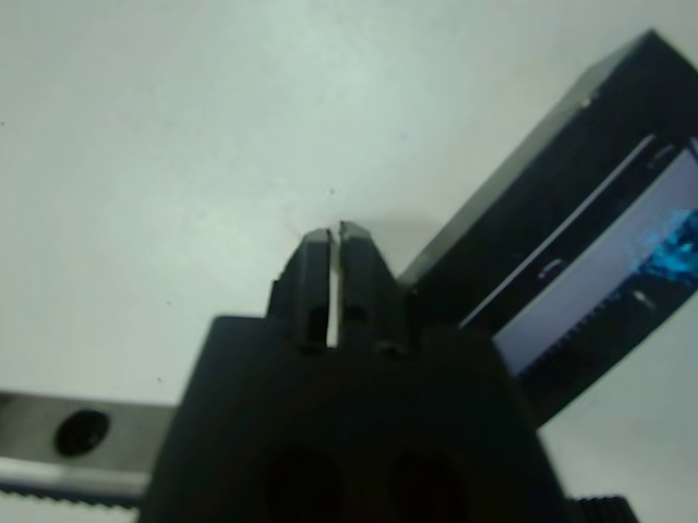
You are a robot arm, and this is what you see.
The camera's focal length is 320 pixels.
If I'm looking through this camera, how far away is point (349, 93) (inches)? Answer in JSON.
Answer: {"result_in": 4.2}
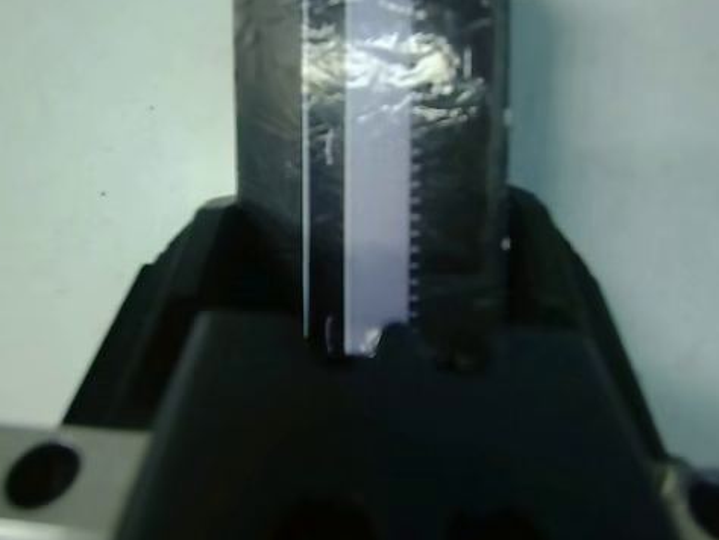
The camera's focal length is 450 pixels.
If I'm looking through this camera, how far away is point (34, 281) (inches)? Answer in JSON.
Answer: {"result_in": 6.4}
